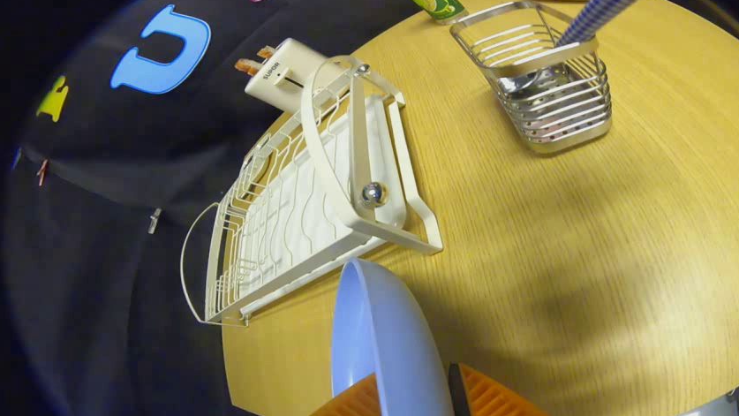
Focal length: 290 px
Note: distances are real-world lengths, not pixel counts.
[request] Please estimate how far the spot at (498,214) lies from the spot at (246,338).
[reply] 442 mm
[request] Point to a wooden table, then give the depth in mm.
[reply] (631,260), 113 mm
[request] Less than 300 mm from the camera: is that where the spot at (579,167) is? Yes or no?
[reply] yes
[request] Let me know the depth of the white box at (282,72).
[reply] 395 mm
